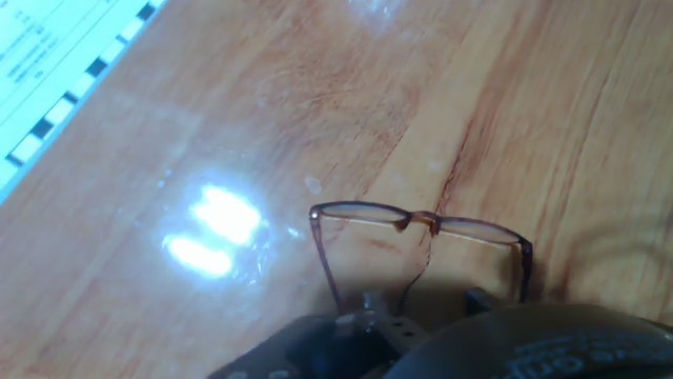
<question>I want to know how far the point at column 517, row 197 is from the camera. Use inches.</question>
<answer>12.1 inches</answer>
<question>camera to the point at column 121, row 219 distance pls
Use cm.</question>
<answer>27.0 centimeters</answer>
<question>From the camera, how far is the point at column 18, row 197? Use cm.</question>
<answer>26.4 centimeters</answer>
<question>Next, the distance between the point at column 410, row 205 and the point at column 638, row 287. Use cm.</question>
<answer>16.1 centimeters</answer>
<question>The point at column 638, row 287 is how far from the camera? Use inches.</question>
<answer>12.3 inches</answer>
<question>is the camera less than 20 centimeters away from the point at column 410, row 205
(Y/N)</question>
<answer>N</answer>
